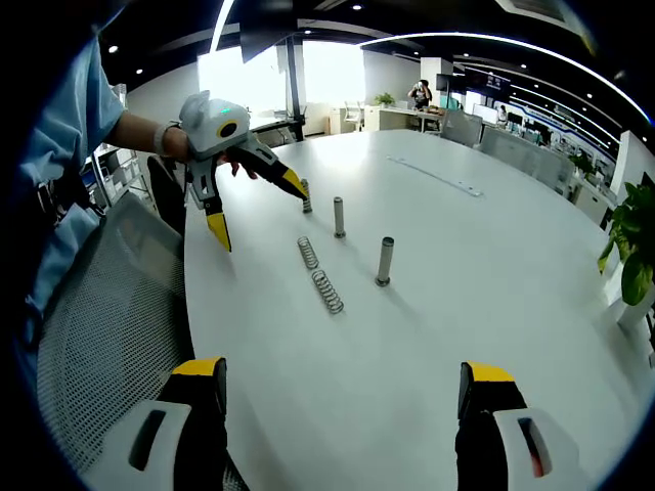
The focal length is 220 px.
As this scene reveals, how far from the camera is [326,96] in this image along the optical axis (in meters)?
3.69

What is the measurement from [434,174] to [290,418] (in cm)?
58.6

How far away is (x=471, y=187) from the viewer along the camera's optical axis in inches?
17.66

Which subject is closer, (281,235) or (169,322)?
(169,322)

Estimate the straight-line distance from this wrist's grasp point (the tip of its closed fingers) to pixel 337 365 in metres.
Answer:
0.06

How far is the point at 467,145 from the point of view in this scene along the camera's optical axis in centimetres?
184.5

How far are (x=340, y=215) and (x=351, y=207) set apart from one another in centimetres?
9.8

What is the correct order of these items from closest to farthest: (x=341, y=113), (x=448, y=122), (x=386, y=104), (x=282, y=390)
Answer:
1. (x=282, y=390)
2. (x=448, y=122)
3. (x=386, y=104)
4. (x=341, y=113)

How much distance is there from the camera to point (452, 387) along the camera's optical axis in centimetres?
15.0

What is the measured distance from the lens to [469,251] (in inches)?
10.98

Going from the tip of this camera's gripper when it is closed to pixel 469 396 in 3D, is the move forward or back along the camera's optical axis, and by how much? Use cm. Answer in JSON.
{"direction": "back", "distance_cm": 5.6}

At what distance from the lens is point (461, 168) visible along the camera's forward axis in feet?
1.85

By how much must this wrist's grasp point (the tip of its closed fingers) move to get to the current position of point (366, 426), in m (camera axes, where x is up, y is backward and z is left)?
(-0.068, -0.010, -0.019)

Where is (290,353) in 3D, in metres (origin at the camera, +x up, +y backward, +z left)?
(-0.085, -0.187, 0.044)

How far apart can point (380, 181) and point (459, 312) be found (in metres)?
0.35

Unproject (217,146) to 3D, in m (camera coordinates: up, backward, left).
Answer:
(0.140, -0.209, 0.145)

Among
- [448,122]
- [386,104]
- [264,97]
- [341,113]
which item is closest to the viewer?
[448,122]

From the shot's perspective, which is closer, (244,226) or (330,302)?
(330,302)

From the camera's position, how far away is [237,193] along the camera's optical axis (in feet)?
1.51

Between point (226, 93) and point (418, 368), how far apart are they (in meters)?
4.69

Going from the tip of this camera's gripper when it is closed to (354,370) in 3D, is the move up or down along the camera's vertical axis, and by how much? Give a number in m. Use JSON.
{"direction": "down", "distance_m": 0.033}

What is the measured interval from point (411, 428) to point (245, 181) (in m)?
0.60

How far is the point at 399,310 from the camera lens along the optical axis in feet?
0.71

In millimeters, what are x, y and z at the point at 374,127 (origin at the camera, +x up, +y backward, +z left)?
(2493, -3434, -680)

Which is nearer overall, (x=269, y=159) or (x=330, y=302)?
(x=330, y=302)

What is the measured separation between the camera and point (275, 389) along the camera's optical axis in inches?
6.34

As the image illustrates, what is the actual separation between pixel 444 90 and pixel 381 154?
11.821 ft
